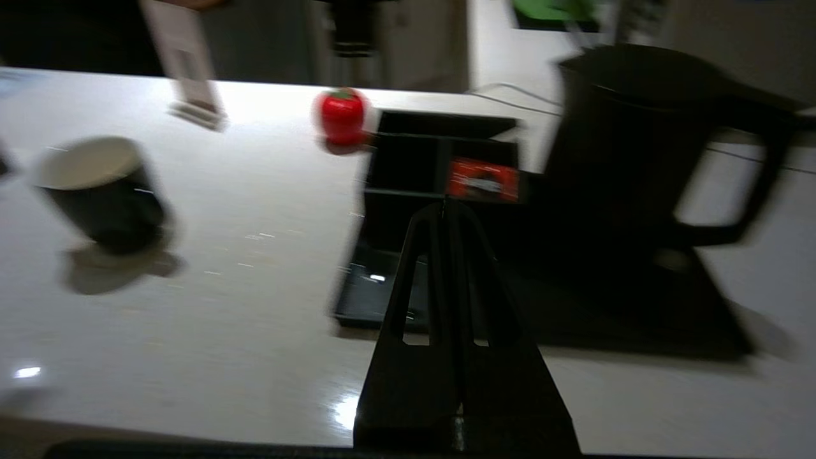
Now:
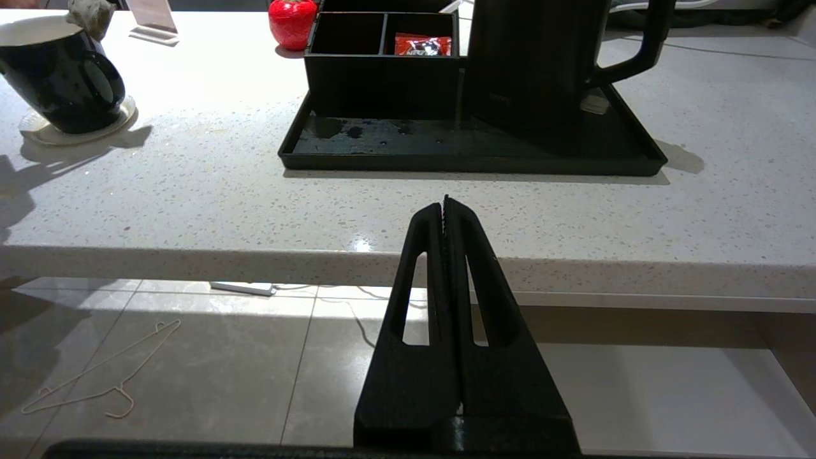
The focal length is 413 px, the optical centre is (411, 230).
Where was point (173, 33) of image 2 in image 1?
[218, 114]
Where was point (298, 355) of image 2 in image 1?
hidden
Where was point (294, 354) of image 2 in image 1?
hidden
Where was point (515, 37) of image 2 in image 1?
[589, 196]
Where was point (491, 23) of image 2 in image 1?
[563, 177]
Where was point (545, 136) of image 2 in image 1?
[613, 295]
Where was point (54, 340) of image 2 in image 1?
hidden
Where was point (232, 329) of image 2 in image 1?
hidden
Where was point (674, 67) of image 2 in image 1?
hidden
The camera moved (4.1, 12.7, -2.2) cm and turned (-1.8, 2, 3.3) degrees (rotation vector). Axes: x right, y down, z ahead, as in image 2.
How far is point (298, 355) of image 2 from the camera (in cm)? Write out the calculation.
Same point in image 1: hidden, so can't triangulate
Depth ≈ 108.1 cm
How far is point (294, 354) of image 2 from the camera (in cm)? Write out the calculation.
Same point in image 1: hidden, so can't triangulate
Depth ≈ 108.4 cm
